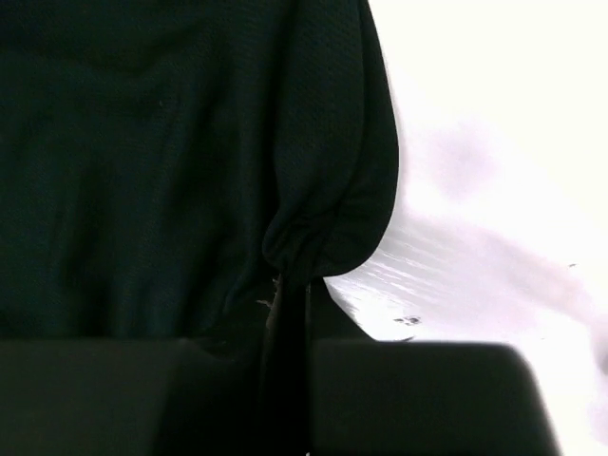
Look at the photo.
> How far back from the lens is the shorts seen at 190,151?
15.1 cm.
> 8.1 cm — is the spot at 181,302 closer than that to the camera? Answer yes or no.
No.
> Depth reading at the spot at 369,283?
15.9 cm.
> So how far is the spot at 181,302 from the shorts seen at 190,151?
6.8 cm.
